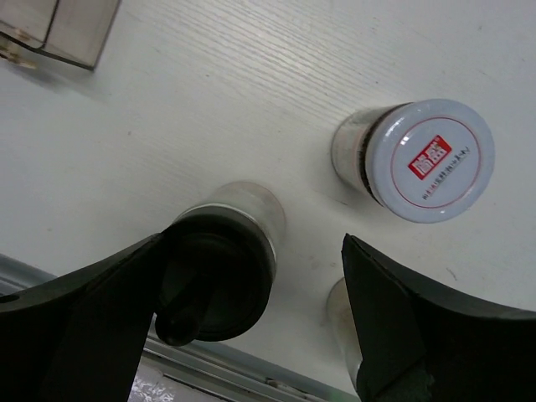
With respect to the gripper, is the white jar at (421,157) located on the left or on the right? Confirmed: right.
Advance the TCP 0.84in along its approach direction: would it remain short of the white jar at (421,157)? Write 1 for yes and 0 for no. 1
